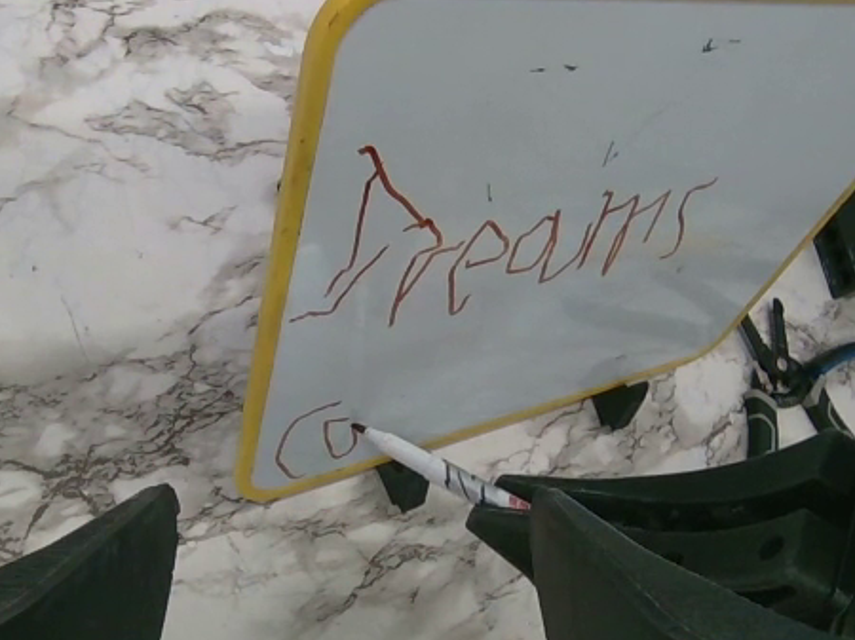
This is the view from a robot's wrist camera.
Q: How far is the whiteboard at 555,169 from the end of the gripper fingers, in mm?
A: 130 millimetres
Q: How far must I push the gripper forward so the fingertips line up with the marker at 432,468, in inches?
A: 3.2 inches
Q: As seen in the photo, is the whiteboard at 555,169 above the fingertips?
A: Yes
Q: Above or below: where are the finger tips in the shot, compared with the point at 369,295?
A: Below
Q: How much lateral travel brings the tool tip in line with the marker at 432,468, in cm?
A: Right by 2.4 centimetres
